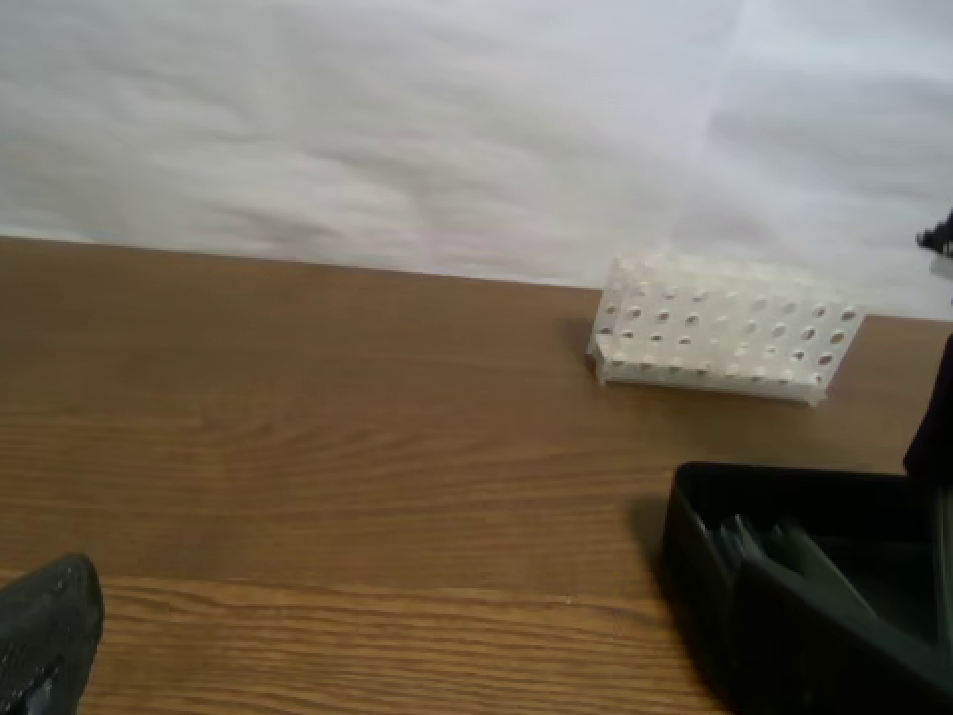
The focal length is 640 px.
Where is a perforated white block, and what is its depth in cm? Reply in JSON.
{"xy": [725, 326], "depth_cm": 46.7}
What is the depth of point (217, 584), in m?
0.297
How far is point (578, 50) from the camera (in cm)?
53.6
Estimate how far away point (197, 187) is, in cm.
58.8
